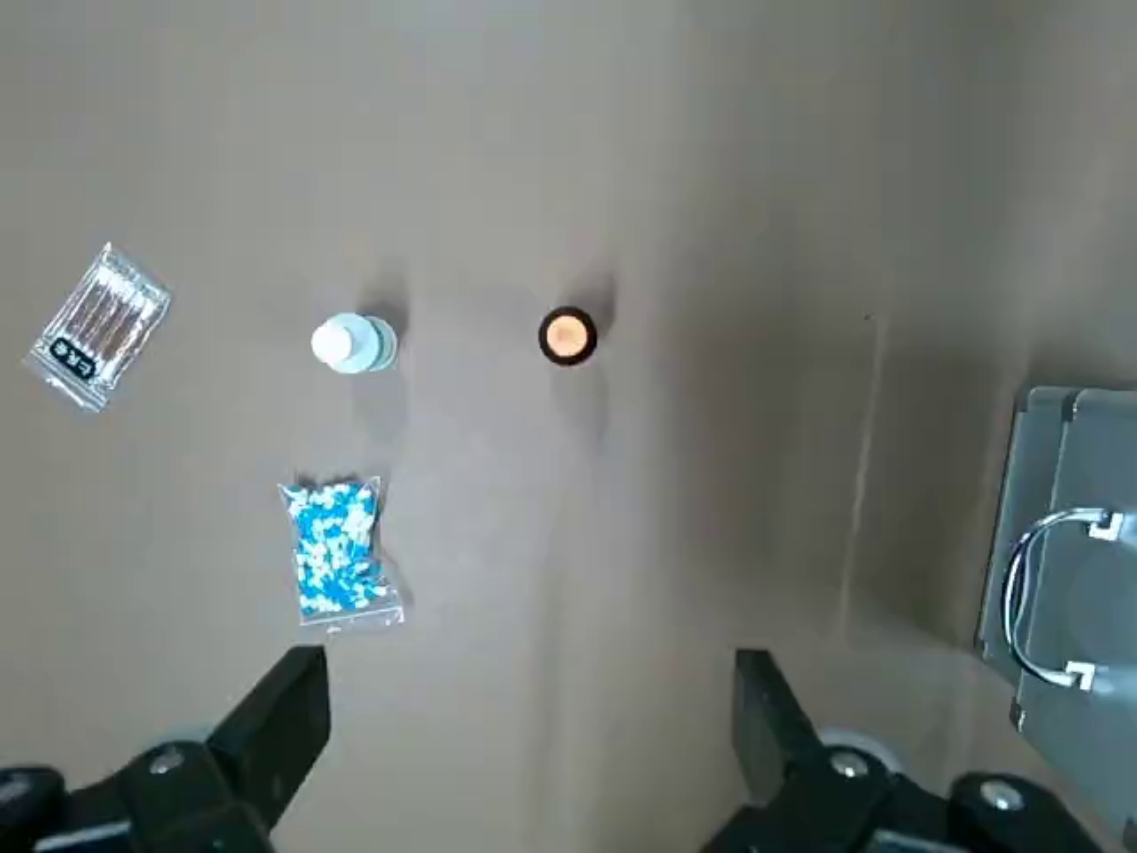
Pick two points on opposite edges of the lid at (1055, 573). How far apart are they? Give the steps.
Actual size ≈ 28.2 cm
Endpoints: (1055, 384), (1055, 766)
Size in the image = 766 - 384 = 382 px
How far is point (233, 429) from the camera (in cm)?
60.7
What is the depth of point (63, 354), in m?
0.602
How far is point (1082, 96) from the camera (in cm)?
56.3
